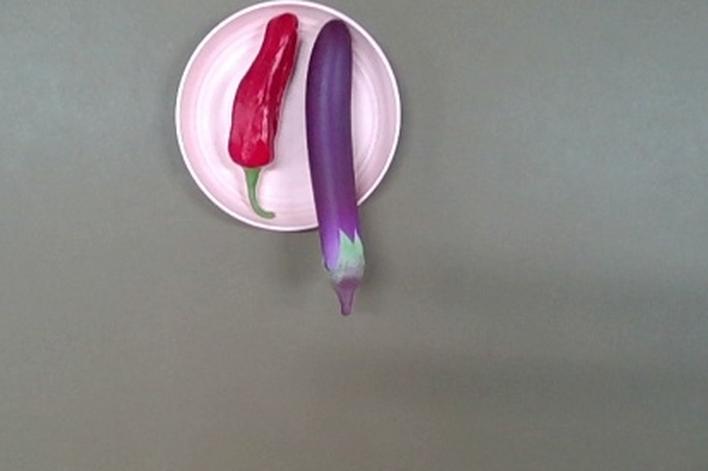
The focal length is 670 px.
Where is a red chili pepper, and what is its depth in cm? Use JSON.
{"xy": [256, 117], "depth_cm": 57.5}
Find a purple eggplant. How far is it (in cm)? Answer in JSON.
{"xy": [331, 55], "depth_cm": 55.9}
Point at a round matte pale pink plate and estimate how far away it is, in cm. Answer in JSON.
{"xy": [216, 65], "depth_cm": 58.7}
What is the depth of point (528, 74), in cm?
60.6
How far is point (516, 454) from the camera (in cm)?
67.5
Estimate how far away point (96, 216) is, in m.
0.62
